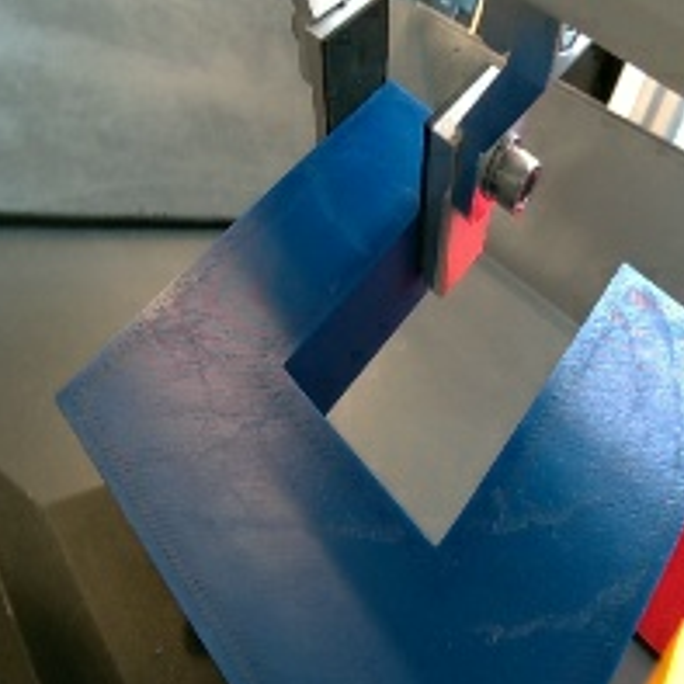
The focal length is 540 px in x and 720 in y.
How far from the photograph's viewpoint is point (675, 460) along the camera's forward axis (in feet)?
0.311

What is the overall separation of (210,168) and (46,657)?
282 millimetres

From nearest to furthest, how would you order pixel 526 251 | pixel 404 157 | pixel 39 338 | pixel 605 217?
pixel 404 157
pixel 39 338
pixel 605 217
pixel 526 251

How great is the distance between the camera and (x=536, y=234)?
53.4 centimetres

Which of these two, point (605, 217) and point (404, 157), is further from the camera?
point (605, 217)

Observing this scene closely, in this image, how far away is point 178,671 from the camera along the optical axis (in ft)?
0.460

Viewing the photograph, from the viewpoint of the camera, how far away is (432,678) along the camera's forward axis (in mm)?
83

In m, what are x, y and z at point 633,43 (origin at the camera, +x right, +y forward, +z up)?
(0.034, 0.060, 0.026)

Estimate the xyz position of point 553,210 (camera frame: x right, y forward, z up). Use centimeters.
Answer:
(21.0, 52.3, 9.8)

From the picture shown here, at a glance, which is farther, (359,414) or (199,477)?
(359,414)

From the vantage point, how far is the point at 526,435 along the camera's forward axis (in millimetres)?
99

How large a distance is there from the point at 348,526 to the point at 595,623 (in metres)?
0.041

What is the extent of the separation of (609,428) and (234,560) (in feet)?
0.228

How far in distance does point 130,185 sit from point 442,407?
7.85 inches

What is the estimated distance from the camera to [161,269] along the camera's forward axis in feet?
0.964

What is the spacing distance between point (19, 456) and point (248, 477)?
0.116 m

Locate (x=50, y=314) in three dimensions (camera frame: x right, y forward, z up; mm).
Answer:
(-122, 233, 9)

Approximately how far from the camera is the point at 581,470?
9.5cm

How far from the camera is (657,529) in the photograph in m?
0.090

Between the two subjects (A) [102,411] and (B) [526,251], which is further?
(B) [526,251]

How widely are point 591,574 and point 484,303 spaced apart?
14.75 inches

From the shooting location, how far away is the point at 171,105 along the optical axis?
13.37 inches

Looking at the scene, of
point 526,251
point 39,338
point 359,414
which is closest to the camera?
point 39,338
